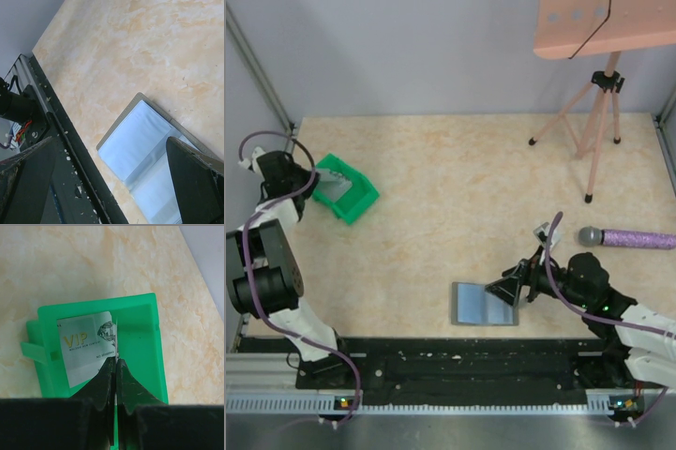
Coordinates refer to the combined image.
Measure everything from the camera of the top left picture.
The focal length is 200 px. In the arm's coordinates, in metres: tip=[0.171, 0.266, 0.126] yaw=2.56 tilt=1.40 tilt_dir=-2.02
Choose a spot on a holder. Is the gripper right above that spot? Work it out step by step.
Holder: at (138, 135)
Spot straight below the gripper: (174, 169)
Error right in the picture ≈ -0.032 m
Error up in the picture ≈ 0.041 m
Picture right, in the arm's axes = (cos(yaw), sin(yaw)) = (cos(2.56), sin(2.56)) = (-0.836, 0.549)
Picture up, in the arm's axes = (-sin(yaw), cos(yaw)) = (-0.549, -0.836)
Move = error right × picture right + error up × picture up = -0.032 × (-0.836, 0.549) + 0.041 × (-0.549, -0.836) = (0.004, -0.052) m
New position = tip + move = (0.171, 0.266) + (0.004, -0.052) = (0.175, 0.214) m
Distance to move = √(0.004² + (-0.052)²) = 0.052 m
Lined up (within 0.02 m)? 0.052 ≥ 0.02, so no
